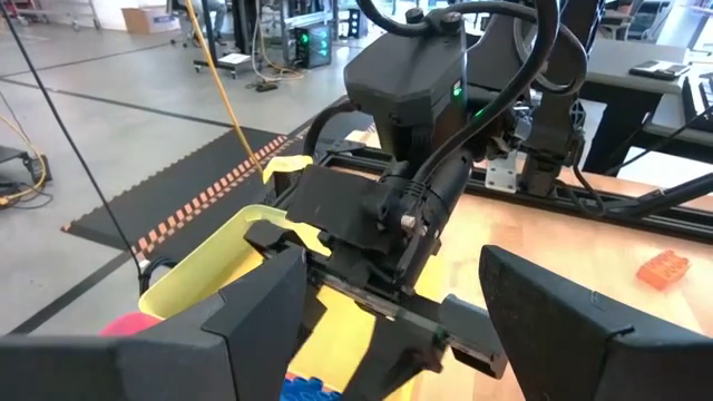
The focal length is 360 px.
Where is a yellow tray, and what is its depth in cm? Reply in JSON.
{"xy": [224, 257], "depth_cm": 42.2}
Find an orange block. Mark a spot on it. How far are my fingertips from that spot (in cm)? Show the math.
Where the fingertips would meet: pixel (392, 267), depth ~ 11.0 cm
Orange block: pixel (664, 269), depth ~ 45.7 cm
Ahead = object depth - fingertip depth = 45.7 - 11.0 = 34.7 cm
Right of the fingertips ~ 38.1 cm
Down from the fingertips ~ 6.4 cm
Total distance = sqrt(ahead**2 + right**2 + down**2) = sqrt(34.7**2 + 38.1**2 + 6.4**2) = 51.9 cm
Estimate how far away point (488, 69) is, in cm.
27.4
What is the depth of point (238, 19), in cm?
456.6
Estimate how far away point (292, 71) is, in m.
4.50
